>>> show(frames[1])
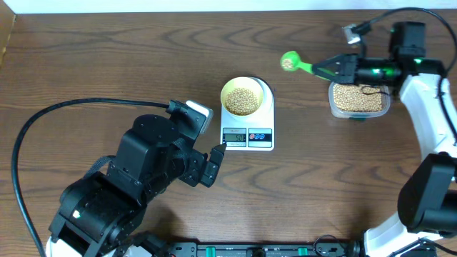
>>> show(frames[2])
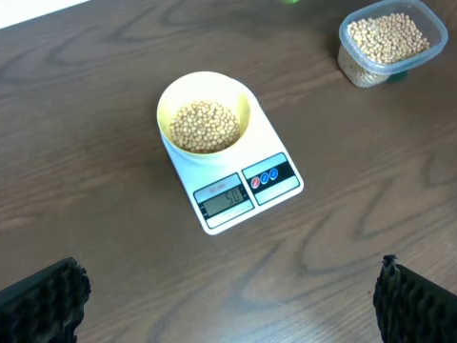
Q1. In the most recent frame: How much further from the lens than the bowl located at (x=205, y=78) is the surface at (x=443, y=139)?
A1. ~71 mm

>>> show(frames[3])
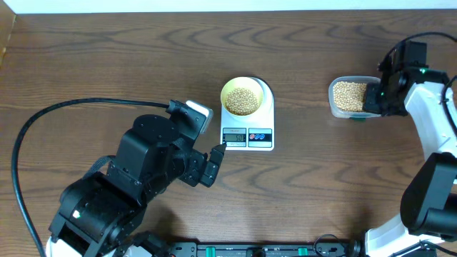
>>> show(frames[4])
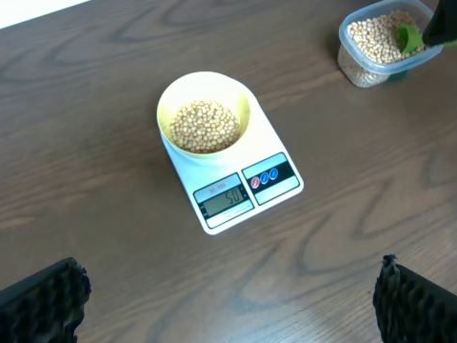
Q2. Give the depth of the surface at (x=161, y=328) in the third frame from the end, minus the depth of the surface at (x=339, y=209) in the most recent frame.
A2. -60 mm

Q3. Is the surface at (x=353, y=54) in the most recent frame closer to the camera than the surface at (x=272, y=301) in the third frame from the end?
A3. No

